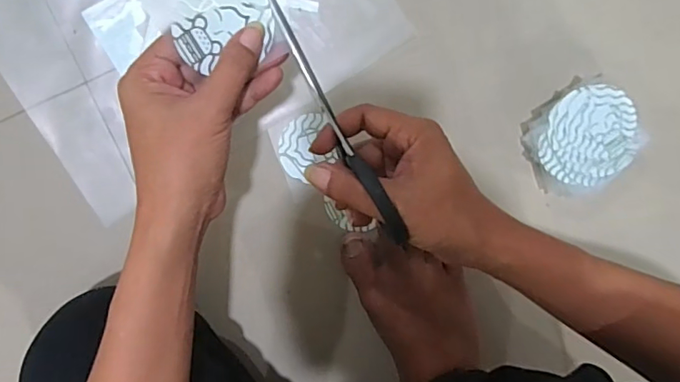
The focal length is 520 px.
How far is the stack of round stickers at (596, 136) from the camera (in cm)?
50.8
